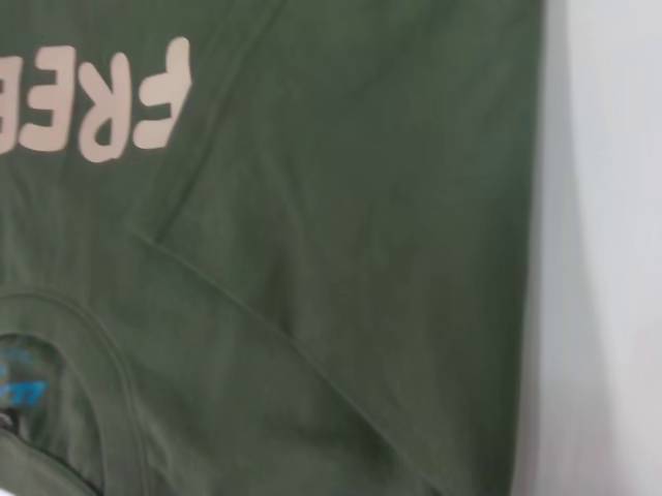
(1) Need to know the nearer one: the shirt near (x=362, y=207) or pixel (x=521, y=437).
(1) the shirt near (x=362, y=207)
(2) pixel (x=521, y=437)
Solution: (2) pixel (x=521, y=437)
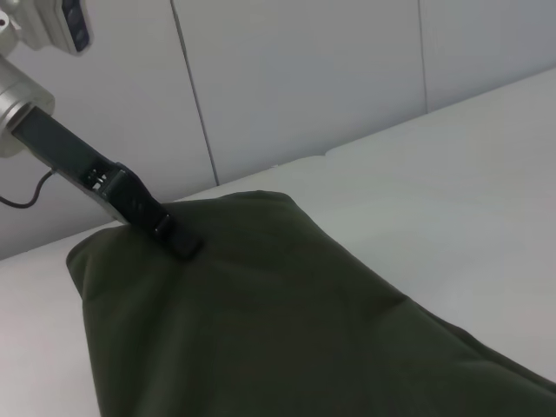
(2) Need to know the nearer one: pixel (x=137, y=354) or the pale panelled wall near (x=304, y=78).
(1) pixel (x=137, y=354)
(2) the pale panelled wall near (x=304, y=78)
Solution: (1) pixel (x=137, y=354)
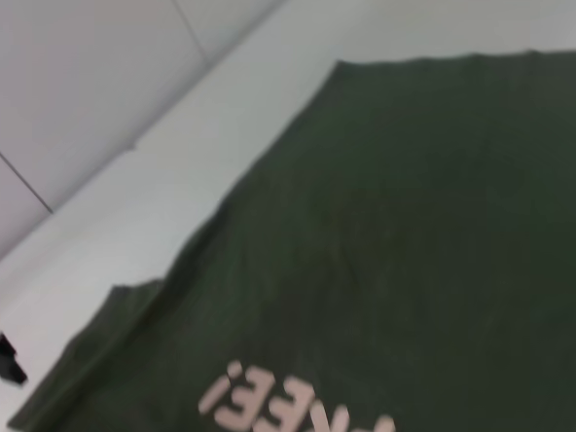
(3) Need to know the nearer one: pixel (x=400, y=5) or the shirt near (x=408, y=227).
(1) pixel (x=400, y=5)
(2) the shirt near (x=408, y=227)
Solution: (2) the shirt near (x=408, y=227)
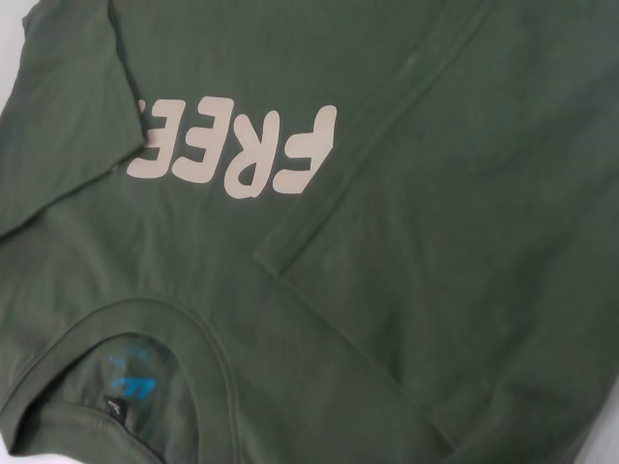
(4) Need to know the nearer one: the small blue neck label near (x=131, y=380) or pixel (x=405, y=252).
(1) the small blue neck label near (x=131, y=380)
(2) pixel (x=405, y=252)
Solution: (2) pixel (x=405, y=252)
